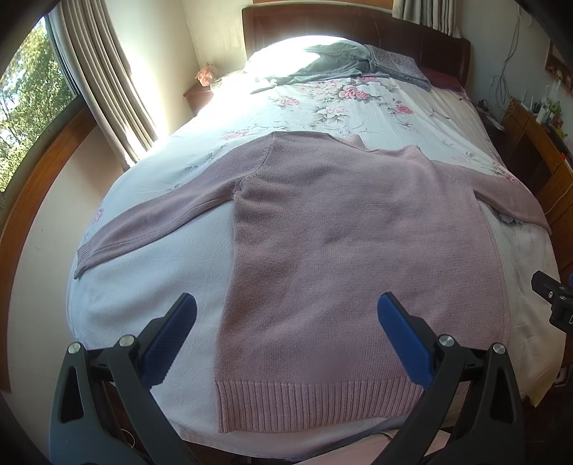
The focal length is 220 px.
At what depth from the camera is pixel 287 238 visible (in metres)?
0.324

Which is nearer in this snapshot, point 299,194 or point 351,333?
point 351,333

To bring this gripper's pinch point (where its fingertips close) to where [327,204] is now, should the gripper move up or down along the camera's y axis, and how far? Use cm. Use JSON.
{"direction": "up", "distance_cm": 8.2}

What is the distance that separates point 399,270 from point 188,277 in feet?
1.004

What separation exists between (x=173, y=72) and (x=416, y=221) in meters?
1.909

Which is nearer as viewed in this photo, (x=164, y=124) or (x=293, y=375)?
(x=293, y=375)

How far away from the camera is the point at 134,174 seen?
51.9 centimetres

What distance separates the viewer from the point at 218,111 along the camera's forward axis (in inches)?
32.74

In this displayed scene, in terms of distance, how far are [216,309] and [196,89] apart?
1868 millimetres

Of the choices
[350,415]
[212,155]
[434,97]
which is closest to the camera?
[350,415]

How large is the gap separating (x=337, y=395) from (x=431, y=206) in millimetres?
311

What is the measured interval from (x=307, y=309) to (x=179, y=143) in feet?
2.266

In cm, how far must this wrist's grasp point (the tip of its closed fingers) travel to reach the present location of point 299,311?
15.6

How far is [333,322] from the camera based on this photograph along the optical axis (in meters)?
0.252

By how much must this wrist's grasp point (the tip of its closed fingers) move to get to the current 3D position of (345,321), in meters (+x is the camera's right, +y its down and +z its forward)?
(0.072, 0.072, 0.120)

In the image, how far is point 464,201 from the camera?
0.968 ft

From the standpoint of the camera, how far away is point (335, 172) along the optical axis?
0.361m

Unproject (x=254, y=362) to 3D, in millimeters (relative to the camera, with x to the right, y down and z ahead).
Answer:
(-41, 160, 239)

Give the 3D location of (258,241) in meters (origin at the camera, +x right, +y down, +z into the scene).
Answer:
(-0.044, 0.010, 0.320)

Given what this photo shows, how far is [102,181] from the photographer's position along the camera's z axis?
2.731 feet

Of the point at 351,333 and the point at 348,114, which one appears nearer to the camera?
the point at 351,333

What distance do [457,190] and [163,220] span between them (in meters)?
0.574

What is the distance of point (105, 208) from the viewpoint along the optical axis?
1.460 ft

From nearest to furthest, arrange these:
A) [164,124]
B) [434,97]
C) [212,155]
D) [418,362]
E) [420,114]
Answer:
[418,362], [212,155], [420,114], [434,97], [164,124]

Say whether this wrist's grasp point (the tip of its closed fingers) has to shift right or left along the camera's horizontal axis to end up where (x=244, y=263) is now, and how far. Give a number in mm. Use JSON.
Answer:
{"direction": "left", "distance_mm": 58}

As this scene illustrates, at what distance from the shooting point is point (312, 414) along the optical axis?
20.1 centimetres

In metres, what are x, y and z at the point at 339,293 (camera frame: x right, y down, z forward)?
(0.066, 0.075, 0.269)
